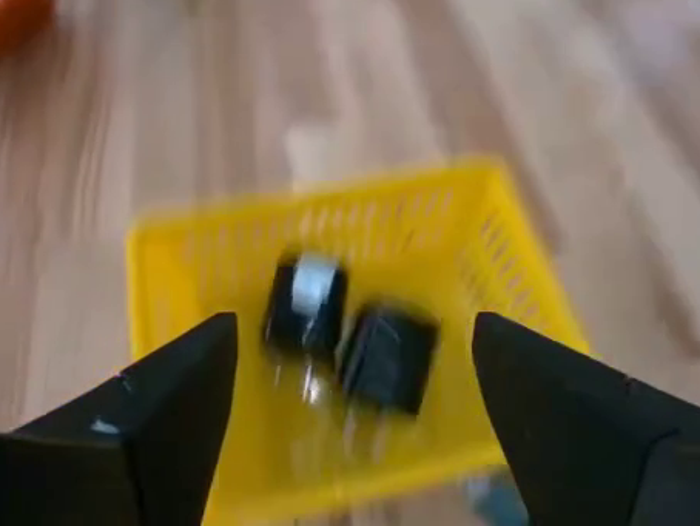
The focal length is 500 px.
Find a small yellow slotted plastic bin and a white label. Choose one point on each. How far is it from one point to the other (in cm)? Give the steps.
Small yellow slotted plastic bin: pixel (429, 235), depth ~ 24.0 cm
White label: pixel (315, 269), depth ~ 21.9 cm
Offset across the image ~ 5.7 cm
Depth offset = 24.0 - 21.9 = 2.1 cm
Total distance = sqrt(offset across the image**2 + depth offset**2) = sqrt(5.7**2 + 2.1**2) = 6.1 cm
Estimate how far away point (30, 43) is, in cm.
33.2
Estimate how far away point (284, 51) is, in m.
0.34
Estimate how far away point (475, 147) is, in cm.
29.8
